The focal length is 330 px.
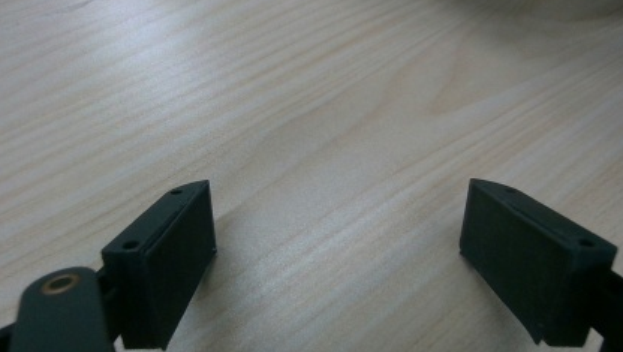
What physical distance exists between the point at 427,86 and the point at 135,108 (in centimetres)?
12.4

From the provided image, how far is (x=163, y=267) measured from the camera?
6.6 centimetres

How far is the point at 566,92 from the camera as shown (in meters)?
0.138

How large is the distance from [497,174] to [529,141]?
0.88 inches

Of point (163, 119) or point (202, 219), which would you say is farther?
point (163, 119)

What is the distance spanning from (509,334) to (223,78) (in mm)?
140

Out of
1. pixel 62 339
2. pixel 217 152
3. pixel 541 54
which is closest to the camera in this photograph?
pixel 62 339

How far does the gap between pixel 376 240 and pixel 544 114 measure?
9.2cm

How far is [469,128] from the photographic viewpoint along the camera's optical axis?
0.129 metres

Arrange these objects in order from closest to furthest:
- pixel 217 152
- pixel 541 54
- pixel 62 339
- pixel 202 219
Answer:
1. pixel 62 339
2. pixel 202 219
3. pixel 217 152
4. pixel 541 54

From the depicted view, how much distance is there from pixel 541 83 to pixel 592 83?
0.073 feet

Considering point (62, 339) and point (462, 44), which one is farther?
point (462, 44)

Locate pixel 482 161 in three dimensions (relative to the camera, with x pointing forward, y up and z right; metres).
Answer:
(0.122, 0.006, 0.065)

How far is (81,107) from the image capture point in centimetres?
13.4

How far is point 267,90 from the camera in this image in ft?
0.455

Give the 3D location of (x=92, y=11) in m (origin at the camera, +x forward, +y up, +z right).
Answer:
(0.163, 0.083, -0.111)

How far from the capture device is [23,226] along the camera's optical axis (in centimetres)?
11.0

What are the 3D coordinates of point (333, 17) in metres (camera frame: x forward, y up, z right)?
(0.161, 0.079, 0.011)

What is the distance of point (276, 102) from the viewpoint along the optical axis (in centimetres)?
13.6

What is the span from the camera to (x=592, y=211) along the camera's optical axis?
4.42 inches

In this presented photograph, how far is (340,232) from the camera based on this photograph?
10.9cm

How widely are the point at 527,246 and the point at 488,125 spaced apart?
0.248 ft

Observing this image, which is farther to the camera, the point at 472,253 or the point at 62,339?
the point at 472,253
